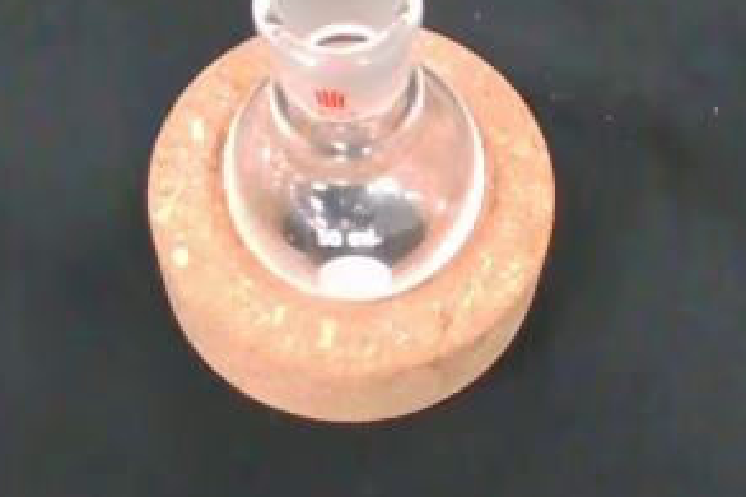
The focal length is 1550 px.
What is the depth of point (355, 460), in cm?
30.8
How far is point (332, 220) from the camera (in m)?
0.287
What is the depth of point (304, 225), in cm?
28.8
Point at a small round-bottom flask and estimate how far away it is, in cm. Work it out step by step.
Pixel: (355, 164)
Edge pixels: (226, 168), (441, 81)
Apparent size = sqrt((441 - 226)**2 + (168 - 81)**2) = 232 px
Actual size ~ 4.3 cm
Distance from the camera = focal length * actual size / apparent size = 1550 * 4.3 / 232 = 28.7 cm
